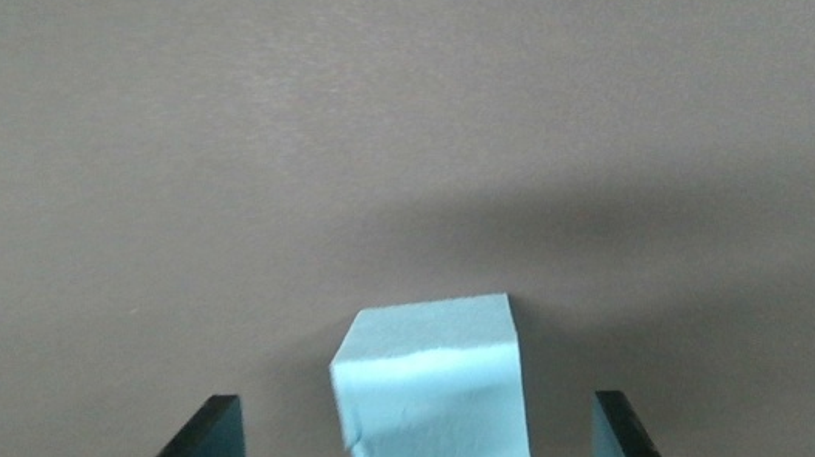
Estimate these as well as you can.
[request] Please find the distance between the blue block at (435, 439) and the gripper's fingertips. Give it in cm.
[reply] 1 centimeter
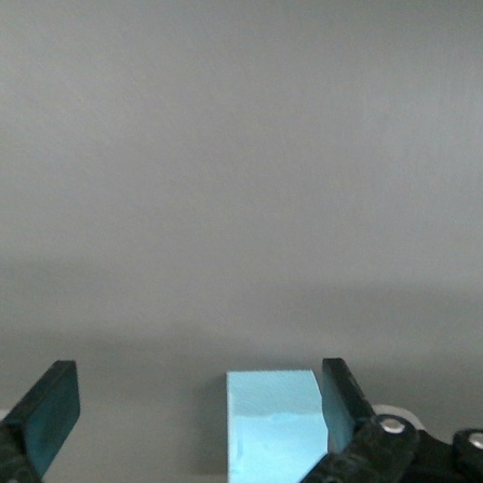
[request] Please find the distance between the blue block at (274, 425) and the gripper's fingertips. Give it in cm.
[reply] 11 centimeters
